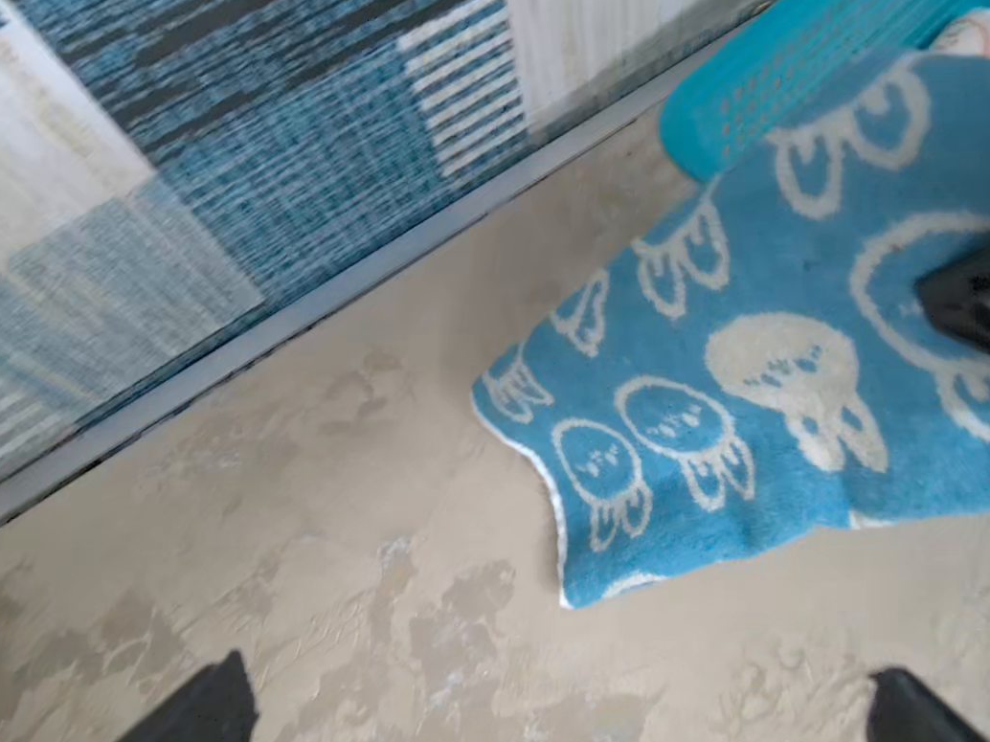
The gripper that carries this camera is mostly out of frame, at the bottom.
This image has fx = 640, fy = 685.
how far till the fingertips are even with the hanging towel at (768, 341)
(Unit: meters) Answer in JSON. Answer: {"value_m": 0.111}
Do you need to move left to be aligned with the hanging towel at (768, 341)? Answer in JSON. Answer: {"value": false}
